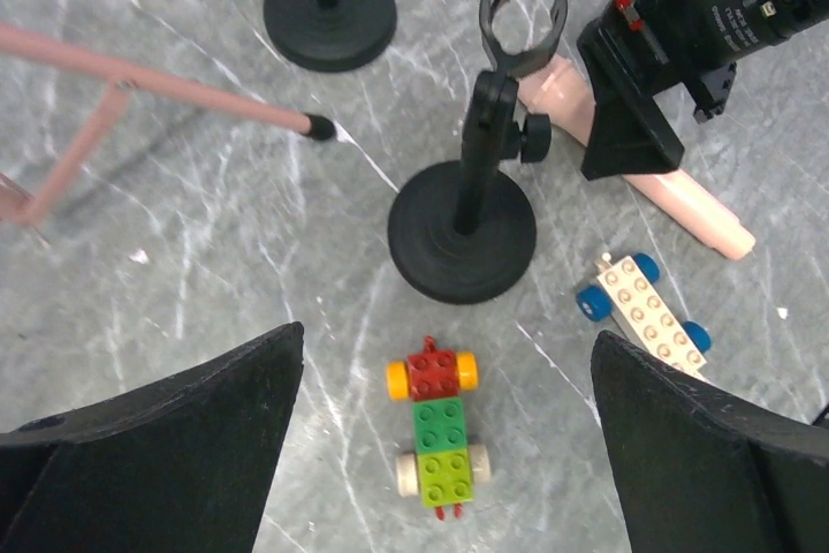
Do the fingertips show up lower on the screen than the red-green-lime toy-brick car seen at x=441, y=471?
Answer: no
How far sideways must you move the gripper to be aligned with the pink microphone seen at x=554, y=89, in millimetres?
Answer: 71 to the right
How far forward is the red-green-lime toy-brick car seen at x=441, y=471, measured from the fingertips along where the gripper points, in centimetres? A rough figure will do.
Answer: 2
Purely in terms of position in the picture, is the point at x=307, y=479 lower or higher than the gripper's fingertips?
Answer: lower
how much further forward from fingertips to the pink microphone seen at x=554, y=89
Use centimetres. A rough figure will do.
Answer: 27
